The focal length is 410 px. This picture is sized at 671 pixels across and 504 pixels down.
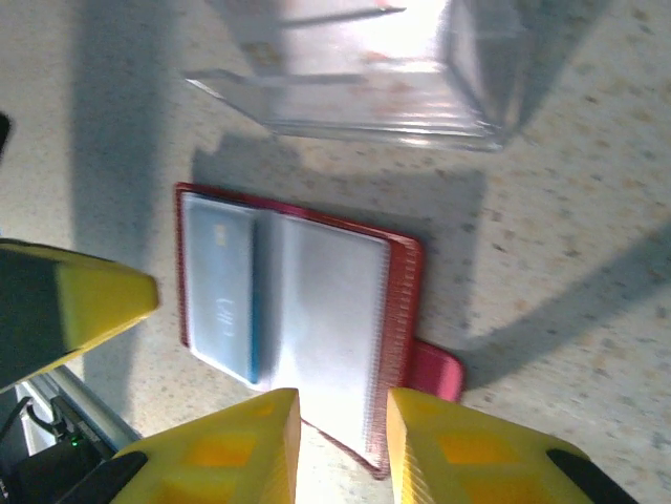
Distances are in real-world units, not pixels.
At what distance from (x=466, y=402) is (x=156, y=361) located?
0.244 m

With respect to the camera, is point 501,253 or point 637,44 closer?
point 637,44

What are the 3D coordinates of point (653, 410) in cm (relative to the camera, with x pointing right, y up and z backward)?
(8.9, -4.3, -11.4)

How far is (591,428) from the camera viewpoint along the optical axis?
12.5cm

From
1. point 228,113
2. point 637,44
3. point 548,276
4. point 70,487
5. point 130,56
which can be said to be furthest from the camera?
point 70,487

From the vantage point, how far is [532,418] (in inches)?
5.35

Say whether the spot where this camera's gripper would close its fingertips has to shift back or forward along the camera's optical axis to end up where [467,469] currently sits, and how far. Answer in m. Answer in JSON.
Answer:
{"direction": "back", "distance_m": 0.035}

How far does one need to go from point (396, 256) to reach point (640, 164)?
76 mm

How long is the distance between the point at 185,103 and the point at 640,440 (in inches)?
9.58

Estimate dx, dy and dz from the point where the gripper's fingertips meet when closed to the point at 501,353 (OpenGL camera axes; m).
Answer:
(0.054, 0.002, -0.045)

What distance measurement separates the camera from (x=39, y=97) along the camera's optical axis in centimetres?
35.7

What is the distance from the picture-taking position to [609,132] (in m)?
0.108

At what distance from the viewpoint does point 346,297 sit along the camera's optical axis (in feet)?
0.551

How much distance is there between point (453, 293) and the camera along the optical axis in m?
0.146

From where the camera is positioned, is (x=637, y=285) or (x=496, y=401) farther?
(x=496, y=401)

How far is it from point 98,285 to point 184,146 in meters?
0.101

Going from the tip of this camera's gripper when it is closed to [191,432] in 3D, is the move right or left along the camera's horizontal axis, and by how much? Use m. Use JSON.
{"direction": "left", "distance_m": 0.026}

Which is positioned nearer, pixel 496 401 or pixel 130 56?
pixel 496 401

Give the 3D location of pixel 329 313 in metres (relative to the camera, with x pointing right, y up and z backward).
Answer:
(-0.003, -0.024, -0.175)

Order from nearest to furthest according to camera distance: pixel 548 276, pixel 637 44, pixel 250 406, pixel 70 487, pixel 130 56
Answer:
1. pixel 250 406
2. pixel 637 44
3. pixel 548 276
4. pixel 130 56
5. pixel 70 487

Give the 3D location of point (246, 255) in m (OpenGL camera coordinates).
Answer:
(-0.043, 0.000, -0.194)

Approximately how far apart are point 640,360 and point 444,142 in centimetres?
8.6

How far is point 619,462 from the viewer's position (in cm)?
12.2

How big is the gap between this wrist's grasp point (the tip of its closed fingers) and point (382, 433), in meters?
0.090

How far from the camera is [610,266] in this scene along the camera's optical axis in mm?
114

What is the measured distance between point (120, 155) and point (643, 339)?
30.5cm

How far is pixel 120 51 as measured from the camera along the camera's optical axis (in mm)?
257
